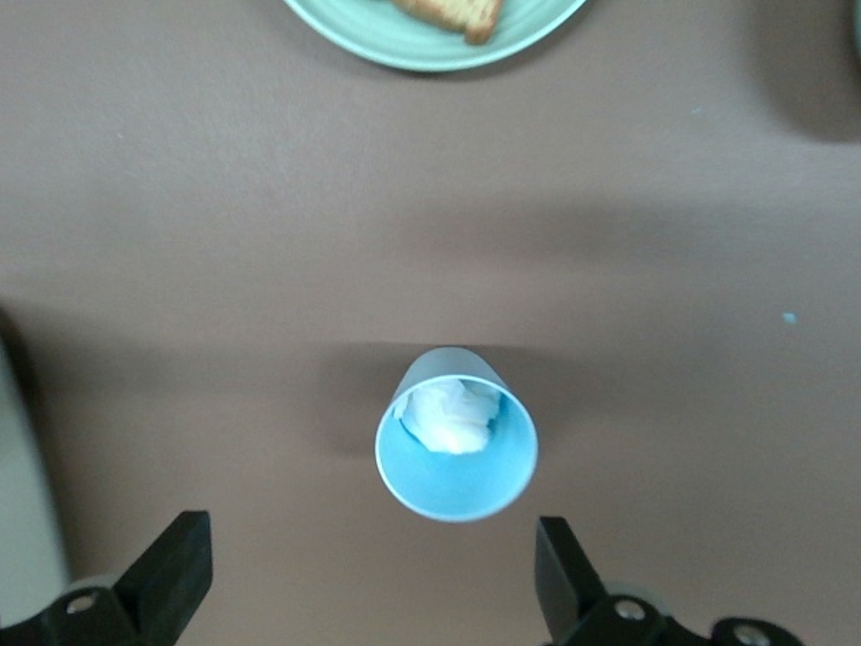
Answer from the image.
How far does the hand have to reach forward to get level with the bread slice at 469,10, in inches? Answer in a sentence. The bread slice at 469,10 lies ahead of the gripper tips, along the gripper axis, by 5.0 in.
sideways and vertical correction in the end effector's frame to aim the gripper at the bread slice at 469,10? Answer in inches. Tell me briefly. It's 1.6 in right and 8.4 in up.
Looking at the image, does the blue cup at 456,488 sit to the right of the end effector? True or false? true
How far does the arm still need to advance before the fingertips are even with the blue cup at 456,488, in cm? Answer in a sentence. Moving straight along its axis, the tool tip reaches the level of the blue cup at 456,488 after 12.8 cm.
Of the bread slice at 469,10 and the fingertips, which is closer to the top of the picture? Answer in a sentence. The bread slice at 469,10 is nearer the top of the picture than the fingertips.
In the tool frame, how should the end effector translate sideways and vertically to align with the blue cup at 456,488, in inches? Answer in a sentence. It's 1.4 in right and 1.2 in down in the gripper's frame.
